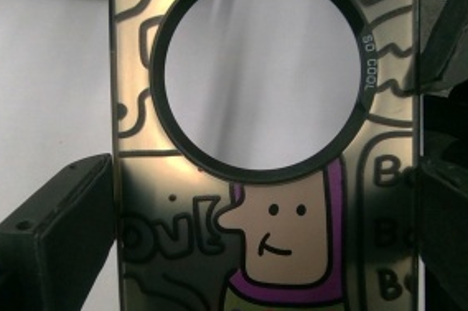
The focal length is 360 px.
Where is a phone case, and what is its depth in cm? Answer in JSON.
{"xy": [246, 280], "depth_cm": 8.6}
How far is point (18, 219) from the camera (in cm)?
6.1
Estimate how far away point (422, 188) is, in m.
0.080
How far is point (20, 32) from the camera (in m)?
0.227
